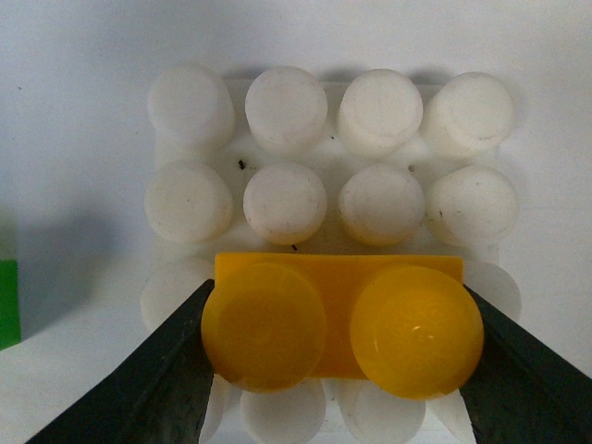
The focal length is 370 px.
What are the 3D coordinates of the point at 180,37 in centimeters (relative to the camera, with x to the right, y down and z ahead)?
(-4.5, -7.5, 14.5)

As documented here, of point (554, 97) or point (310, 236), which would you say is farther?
point (554, 97)

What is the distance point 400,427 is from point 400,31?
0.475 feet

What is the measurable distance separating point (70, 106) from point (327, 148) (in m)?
0.099

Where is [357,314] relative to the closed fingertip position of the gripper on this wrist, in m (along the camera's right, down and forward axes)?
(0.003, 0.000, -0.024)

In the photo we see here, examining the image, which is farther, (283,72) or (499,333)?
(283,72)

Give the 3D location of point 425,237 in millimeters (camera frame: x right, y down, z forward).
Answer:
(45, 3, 128)

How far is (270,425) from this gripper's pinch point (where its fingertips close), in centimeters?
4.3

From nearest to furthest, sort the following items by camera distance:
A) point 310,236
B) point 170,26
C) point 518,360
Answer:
1. point 518,360
2. point 310,236
3. point 170,26

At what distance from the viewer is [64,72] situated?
5.52 inches

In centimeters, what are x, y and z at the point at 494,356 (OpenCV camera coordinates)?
(4.2, 2.7, 7.7)

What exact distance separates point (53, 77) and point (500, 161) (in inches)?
7.01

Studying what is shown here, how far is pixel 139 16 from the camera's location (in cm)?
14.4

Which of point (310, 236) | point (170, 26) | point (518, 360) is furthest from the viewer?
point (170, 26)

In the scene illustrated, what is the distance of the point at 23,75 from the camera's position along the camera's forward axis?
139 mm

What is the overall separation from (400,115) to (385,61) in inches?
1.51

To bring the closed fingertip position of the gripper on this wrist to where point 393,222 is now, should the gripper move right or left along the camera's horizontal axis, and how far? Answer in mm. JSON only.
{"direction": "right", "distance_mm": 20}

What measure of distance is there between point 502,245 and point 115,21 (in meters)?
0.176

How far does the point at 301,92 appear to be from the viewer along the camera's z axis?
4.73 inches

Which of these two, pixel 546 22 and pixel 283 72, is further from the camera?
pixel 546 22

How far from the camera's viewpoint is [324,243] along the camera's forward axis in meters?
0.126

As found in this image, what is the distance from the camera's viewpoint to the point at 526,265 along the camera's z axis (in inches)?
5.68

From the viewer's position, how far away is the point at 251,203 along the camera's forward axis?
115 millimetres

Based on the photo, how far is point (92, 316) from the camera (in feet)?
0.439

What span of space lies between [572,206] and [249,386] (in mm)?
147

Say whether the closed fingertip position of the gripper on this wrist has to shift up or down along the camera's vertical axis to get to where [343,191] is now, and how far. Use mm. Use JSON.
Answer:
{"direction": "up", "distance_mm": 30}

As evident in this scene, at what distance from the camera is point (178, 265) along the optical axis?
112mm
